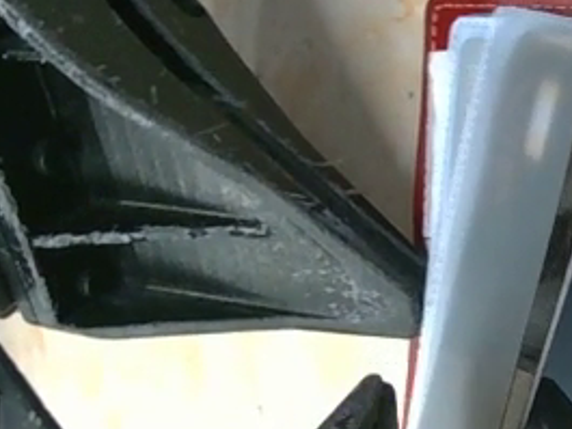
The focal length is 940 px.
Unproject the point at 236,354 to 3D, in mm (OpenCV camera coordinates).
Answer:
(-13, 40, 272)

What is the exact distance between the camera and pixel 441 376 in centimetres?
15.5

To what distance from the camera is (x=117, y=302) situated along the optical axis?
212mm

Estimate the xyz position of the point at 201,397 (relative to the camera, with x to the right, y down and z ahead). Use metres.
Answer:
(-0.024, 0.056, 0.292)

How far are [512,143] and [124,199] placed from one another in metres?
0.092

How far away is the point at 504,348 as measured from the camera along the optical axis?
0.138 m

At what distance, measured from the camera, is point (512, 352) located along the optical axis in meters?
0.135

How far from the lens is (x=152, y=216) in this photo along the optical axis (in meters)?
0.199

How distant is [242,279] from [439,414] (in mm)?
58

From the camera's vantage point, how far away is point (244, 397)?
0.887ft

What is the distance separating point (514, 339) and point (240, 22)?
15.1 cm

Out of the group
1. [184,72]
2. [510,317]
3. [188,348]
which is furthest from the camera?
[188,348]

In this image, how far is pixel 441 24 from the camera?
191 mm

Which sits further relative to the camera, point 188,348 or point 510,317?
point 188,348

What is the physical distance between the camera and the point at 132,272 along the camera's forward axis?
21.2 centimetres

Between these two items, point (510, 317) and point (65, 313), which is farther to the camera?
point (65, 313)

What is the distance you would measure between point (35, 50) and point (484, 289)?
0.095m

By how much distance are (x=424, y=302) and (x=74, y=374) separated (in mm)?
229

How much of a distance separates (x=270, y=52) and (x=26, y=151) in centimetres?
7.4

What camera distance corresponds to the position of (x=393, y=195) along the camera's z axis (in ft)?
0.684

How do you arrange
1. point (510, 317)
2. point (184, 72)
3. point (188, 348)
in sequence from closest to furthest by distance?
point (510, 317) < point (184, 72) < point (188, 348)

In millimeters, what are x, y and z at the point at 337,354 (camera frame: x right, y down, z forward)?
(13, 35, 231)
